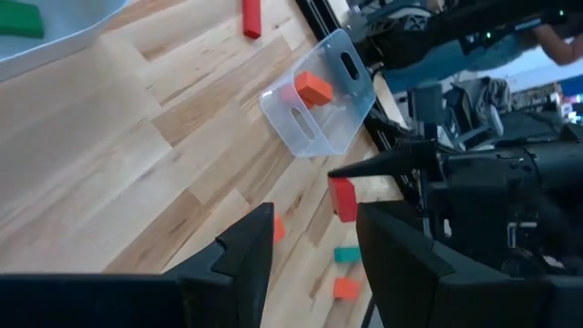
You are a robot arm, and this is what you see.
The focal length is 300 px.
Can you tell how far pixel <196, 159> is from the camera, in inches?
Roughly 14.1 inches

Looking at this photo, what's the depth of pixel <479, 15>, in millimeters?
Roughly 448 millimeters

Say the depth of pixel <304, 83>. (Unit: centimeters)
Roughly 45.9 centimeters

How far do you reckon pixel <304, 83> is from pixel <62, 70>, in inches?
Roughly 11.8 inches

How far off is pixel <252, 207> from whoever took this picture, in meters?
Roughly 0.405 meters

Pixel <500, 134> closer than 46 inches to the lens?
No

